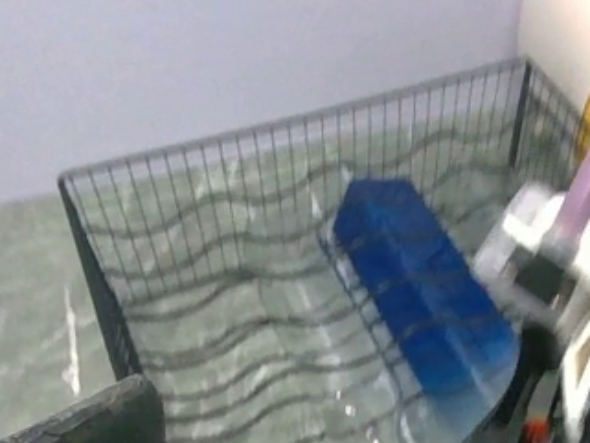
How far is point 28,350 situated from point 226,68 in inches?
11.36

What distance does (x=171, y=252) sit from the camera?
712mm

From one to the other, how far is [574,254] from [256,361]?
0.421 m

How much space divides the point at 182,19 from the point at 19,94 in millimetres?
148

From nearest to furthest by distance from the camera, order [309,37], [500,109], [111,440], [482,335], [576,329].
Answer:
1. [111,440]
2. [576,329]
3. [482,335]
4. [309,37]
5. [500,109]

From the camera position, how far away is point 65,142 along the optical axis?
0.744m

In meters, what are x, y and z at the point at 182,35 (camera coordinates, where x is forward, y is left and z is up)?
(0.699, 0.089, 0.153)

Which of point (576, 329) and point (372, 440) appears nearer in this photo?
point (576, 329)

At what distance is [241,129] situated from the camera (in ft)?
2.522

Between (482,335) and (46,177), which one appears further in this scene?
(46,177)

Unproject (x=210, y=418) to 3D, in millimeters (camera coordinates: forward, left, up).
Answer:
(598, 62, -147)

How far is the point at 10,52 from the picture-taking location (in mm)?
678

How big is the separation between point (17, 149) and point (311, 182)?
256mm

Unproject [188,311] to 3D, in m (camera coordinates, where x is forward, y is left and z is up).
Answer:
(0.666, 0.084, -0.074)

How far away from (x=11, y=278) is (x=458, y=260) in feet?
1.227

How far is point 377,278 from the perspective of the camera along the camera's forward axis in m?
0.626

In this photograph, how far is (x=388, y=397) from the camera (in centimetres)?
59.8

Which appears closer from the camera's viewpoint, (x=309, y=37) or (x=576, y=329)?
(x=576, y=329)

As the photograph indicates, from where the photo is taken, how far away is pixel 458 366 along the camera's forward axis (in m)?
0.538

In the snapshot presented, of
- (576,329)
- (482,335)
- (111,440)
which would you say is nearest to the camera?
(111,440)

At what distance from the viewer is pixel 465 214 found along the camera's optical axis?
71.8cm

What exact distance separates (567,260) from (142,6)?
1.690 feet

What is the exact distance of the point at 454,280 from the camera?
0.589 metres
